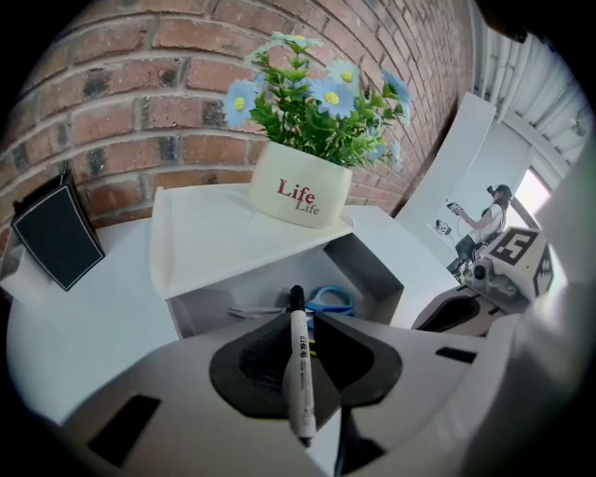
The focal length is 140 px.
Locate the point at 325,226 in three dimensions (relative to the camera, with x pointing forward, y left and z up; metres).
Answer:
(0.176, -0.033, 0.019)

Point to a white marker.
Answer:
(299,373)

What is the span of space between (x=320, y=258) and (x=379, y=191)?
65.7 centimetres

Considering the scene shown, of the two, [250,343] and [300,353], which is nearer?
[250,343]

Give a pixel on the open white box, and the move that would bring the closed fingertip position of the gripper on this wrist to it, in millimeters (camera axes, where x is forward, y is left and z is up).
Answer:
[372,265], offset (92, -106, 17)

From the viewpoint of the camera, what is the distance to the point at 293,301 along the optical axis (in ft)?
0.47

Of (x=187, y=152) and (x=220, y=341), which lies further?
(x=187, y=152)

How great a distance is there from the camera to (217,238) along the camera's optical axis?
0.366ft

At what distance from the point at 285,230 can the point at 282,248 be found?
27 mm

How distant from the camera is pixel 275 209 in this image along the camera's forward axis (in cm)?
15.1

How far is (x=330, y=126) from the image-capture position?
9.6 centimetres

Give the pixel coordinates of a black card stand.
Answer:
(58, 233)

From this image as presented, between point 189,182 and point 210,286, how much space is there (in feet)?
0.66

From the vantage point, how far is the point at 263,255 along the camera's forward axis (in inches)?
4.62

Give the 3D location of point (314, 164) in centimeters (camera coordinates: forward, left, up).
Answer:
(12.4, -1.4, 7.4)

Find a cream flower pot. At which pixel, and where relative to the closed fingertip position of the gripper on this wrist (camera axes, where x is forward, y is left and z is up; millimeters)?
(301, 191), offset (27, 6, 104)

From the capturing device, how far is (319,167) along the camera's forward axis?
12.5 centimetres

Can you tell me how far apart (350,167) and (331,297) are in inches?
6.54

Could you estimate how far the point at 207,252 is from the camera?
0.322ft

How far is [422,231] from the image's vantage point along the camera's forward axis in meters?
0.92

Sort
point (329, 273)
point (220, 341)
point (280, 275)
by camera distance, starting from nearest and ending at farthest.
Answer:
point (220, 341)
point (280, 275)
point (329, 273)
